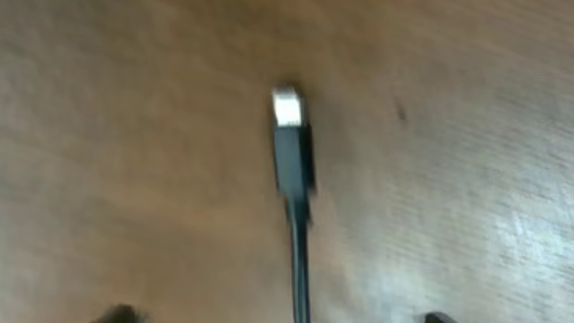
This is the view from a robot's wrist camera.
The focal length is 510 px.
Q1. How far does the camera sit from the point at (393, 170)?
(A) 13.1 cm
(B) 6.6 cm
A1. A

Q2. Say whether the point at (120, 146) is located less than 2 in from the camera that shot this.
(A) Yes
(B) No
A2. B

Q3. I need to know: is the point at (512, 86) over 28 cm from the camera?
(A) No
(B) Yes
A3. A

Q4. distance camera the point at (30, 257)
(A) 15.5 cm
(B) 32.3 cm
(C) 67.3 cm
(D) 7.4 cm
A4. A

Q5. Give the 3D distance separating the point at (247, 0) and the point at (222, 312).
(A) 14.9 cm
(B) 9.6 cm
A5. B

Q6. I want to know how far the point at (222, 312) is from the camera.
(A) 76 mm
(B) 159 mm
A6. B

